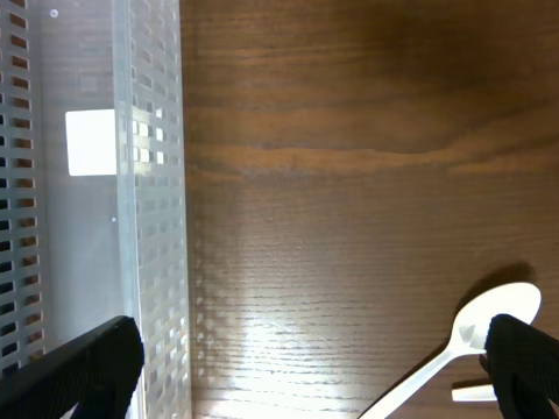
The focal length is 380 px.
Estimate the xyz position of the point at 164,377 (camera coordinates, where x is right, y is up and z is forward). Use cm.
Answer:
(-6.8, -10.1, 23.1)

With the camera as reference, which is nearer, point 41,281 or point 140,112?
point 140,112

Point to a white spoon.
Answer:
(485, 319)

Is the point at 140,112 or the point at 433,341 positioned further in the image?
the point at 433,341

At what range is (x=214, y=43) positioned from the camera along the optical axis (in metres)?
0.26

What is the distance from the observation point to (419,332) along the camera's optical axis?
25.5 centimetres

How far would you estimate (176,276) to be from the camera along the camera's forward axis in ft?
0.83

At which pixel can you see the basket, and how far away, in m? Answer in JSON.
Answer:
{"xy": [153, 175], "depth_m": 0.217}

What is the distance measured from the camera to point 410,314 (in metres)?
0.26

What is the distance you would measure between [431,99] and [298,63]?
0.09 metres

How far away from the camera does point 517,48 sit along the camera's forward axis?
0.23m

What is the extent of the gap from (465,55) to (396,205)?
0.354ft

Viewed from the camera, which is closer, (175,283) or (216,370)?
(175,283)

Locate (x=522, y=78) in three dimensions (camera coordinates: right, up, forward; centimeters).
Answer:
(15.8, 8.5, 23.3)

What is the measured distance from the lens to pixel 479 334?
0.794ft

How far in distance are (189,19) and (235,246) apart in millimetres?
160

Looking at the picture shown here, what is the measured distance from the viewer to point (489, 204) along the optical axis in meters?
0.24

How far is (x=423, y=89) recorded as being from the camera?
243 mm

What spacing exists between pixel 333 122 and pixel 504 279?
0.515ft
